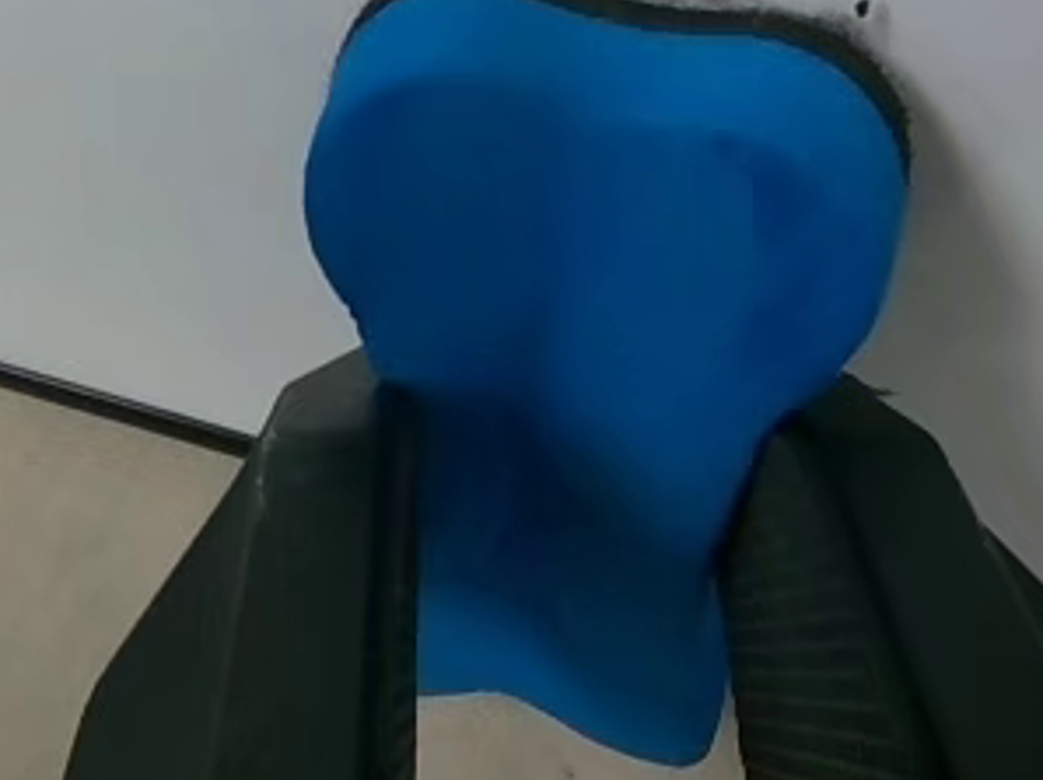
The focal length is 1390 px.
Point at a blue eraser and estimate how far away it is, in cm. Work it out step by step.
Position in the image: (614, 246)
Edges: (320, 263), (795, 410)
Size in pixels = √((795 - 320)² + (410 - 263)²) = 497 px
True size ≈ 2.9 cm
Distance = focal length · true size / size in pixels = 1390 · 2.9 / 497 = 8.1 cm
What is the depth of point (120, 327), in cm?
12.8
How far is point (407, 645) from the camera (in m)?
0.07
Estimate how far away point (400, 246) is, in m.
0.08
